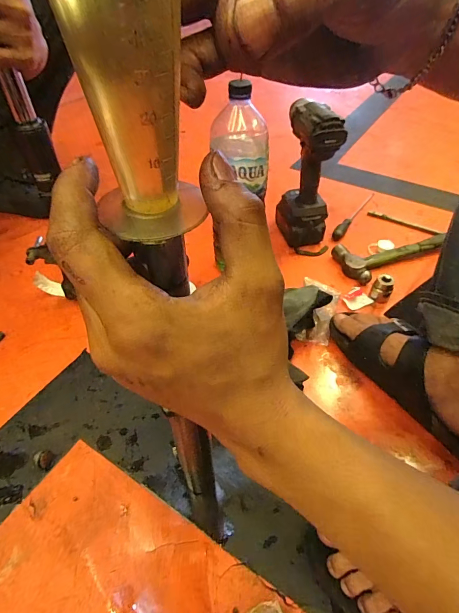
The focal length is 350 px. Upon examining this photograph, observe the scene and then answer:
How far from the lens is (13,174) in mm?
793

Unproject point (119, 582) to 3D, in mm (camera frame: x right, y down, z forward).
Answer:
(-114, 285, 364)

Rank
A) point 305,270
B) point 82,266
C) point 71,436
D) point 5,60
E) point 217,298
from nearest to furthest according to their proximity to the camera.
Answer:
point 82,266 < point 217,298 < point 5,60 < point 71,436 < point 305,270

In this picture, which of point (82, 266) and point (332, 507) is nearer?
point (82, 266)

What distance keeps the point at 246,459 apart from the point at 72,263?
0.390ft

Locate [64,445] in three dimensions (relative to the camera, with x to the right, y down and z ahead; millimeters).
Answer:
(-214, 181, 458)

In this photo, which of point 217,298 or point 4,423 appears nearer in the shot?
point 217,298

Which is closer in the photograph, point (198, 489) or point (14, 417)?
point (198, 489)

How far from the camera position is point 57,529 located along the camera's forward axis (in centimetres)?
39.8

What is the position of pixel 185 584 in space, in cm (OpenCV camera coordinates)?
(-4.5, 28.5, 36.2)

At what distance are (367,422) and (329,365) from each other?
9.9 centimetres

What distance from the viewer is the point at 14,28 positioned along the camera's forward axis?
1.153 ft

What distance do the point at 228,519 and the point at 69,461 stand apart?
21.2 cm

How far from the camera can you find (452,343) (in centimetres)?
41.2

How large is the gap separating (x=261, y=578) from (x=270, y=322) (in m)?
0.34

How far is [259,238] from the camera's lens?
0.481 feet

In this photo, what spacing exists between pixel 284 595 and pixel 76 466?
27.8 cm

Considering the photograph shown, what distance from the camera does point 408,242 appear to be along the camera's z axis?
0.76 meters

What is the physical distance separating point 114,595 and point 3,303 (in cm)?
50.7

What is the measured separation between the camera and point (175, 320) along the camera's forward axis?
0.14m

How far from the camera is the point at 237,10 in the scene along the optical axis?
9.2 centimetres

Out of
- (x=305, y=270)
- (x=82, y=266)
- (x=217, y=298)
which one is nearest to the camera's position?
(x=82, y=266)

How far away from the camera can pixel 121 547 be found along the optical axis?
385 mm
